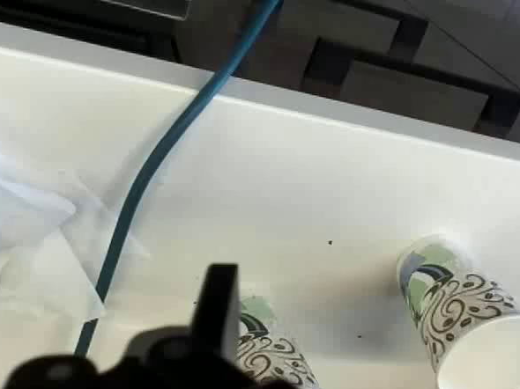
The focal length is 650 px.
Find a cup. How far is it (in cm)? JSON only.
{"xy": [489, 342], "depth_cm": 44.3}
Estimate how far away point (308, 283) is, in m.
0.510
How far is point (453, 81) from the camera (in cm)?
63.3
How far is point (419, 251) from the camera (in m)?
0.518
